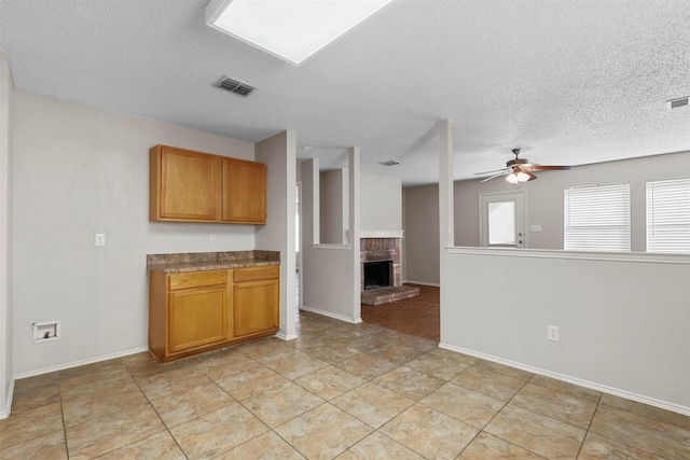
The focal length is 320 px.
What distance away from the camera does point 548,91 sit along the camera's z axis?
2807 mm

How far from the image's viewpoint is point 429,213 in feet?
26.1

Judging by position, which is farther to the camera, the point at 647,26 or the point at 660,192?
the point at 660,192

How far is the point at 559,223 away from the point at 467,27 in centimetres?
542

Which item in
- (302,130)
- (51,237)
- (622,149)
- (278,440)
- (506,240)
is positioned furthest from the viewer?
(506,240)

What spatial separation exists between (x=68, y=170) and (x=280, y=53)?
2.37m

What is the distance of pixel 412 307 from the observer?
5535mm

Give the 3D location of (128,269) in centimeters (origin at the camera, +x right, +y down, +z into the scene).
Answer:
(-220, 41, 330)

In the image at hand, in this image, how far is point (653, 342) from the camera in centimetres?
234

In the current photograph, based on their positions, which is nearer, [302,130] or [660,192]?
[302,130]

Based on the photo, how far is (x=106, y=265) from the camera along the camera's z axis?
316cm

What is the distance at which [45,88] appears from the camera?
2693mm

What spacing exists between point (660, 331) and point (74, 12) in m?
4.25

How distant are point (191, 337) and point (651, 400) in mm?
3778

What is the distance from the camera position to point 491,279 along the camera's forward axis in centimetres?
318

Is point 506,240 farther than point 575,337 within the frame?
Yes

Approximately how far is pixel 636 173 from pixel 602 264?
3901 mm

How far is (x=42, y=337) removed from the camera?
9.23 feet

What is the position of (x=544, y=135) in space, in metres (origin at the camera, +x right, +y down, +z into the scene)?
(2.50, -1.19, 4.05)

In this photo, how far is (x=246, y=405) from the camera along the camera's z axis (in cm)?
229

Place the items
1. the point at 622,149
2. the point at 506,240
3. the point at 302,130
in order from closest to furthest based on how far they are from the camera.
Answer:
the point at 302,130 < the point at 622,149 < the point at 506,240

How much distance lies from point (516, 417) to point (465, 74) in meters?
2.48

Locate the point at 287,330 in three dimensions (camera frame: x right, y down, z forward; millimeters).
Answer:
(-669, 1162, 3754)
